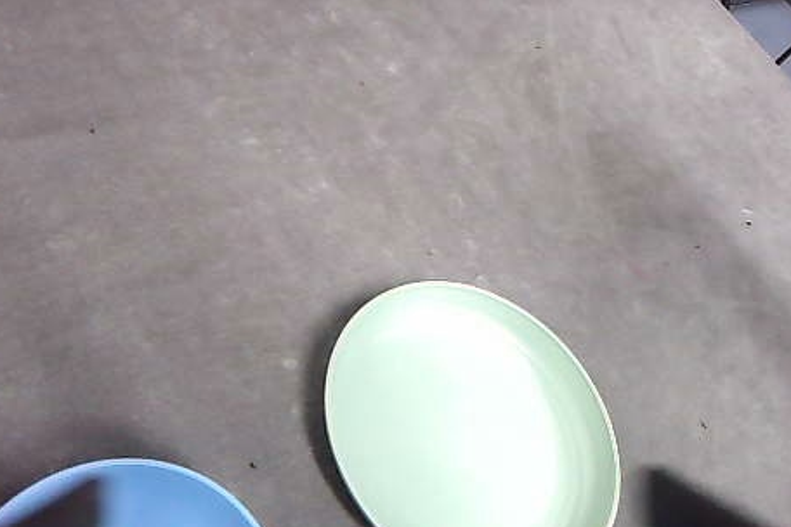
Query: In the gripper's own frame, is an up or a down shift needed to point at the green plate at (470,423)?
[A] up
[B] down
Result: [B] down
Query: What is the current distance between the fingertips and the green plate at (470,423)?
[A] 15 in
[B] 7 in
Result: [A] 15 in
